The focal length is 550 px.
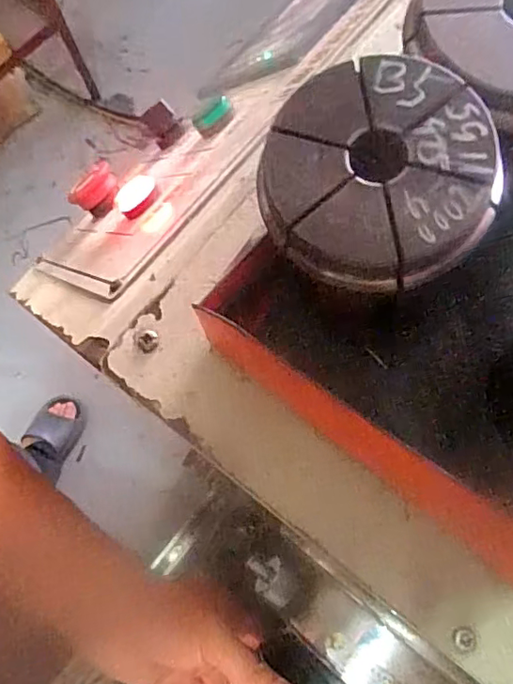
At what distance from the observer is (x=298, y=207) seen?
0.536 ft

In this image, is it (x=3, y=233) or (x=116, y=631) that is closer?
(x=116, y=631)

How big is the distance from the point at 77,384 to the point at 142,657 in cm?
117.7

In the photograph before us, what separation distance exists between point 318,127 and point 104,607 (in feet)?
1.066

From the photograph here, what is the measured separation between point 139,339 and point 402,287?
0.464 ft

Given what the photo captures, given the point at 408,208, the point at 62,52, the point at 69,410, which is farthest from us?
the point at 62,52

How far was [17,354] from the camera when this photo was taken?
1.505 m

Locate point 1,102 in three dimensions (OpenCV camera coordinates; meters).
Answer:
(-0.695, -0.650, 1.624)

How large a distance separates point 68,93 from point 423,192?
1.763 metres

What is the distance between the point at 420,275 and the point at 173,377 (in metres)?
0.135

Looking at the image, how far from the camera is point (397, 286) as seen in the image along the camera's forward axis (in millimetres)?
163

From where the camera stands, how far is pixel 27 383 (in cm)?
148.2

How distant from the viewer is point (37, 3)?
5.034ft

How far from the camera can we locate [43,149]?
1.666m

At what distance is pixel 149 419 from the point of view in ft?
4.557

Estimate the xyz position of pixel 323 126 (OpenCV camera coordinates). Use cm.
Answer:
(2.0, -6.3, 16.7)

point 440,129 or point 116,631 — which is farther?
point 116,631

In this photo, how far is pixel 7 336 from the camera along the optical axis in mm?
1540

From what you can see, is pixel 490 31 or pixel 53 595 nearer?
pixel 490 31

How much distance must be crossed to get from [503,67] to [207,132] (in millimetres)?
234

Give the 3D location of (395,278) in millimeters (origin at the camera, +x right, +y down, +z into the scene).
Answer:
(41, -18, 161)

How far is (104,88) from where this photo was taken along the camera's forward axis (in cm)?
179.9

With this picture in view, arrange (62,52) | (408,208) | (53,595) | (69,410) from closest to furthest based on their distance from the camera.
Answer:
(408,208), (53,595), (69,410), (62,52)
